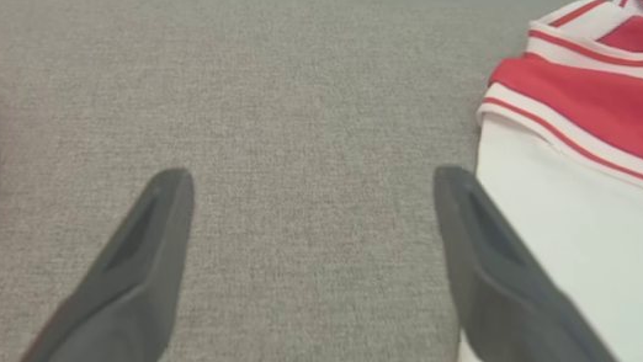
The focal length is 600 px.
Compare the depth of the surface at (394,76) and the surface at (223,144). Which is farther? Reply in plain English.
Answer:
I'd go with the surface at (394,76).
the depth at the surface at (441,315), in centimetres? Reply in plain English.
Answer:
About 17.5 centimeters from the camera.
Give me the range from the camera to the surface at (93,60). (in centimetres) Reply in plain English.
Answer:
26.6 centimeters.
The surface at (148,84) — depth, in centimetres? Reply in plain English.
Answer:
The surface at (148,84) sits about 25.2 centimeters away.
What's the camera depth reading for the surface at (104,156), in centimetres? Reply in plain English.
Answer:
Roughly 21.6 centimeters.
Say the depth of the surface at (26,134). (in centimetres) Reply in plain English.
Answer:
Approximately 22.2 centimeters.
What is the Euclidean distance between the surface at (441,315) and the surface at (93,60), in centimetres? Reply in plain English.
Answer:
Just about 18.6 centimeters.
